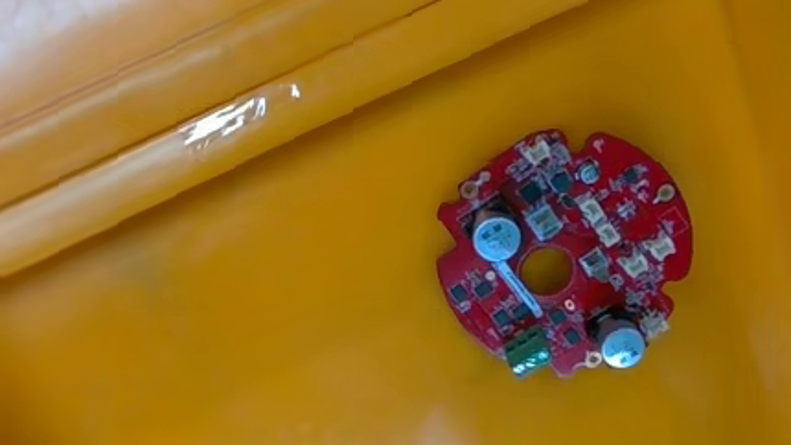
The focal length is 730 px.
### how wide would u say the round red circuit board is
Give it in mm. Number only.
90

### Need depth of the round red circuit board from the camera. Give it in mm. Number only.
255

